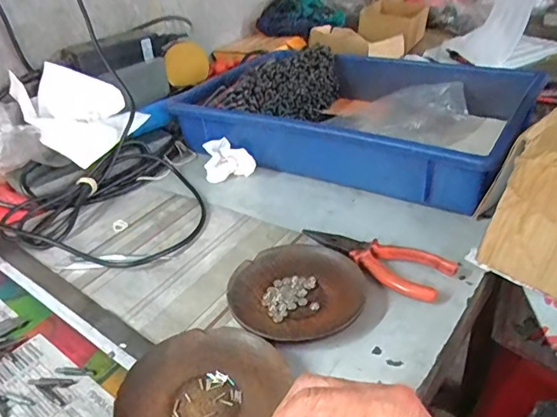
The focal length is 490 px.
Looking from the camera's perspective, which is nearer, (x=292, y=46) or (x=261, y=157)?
(x=261, y=157)

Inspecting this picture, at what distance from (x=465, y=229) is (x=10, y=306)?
43.7 centimetres

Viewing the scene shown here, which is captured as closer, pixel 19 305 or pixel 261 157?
pixel 19 305

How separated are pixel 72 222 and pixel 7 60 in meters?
0.268

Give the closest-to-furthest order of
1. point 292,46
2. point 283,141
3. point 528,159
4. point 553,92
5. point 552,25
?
point 528,159, point 283,141, point 553,92, point 292,46, point 552,25

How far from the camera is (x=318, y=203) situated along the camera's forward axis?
55.5 centimetres

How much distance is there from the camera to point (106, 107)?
2.042ft

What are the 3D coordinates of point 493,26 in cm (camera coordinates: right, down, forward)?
(39.2, -33.3, 89.8)

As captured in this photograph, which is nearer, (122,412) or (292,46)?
(122,412)

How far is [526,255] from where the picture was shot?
1.337 feet

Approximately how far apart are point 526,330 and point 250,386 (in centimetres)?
30.8

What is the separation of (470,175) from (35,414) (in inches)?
16.46

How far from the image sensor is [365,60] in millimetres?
777

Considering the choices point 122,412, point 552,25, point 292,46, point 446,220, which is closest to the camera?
point 122,412

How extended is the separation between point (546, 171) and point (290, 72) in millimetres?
395

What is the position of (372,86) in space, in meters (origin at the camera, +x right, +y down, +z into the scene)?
(0.154, -0.199, 0.803)

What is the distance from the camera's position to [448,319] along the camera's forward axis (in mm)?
392

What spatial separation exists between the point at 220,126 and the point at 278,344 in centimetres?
34.4

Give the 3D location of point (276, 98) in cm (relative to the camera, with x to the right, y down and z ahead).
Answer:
(-0.3, -14.9, 66.8)

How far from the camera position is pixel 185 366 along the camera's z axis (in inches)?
14.06

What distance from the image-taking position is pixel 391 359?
0.363m

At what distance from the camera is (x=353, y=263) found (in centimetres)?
43.9

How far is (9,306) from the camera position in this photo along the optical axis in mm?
445
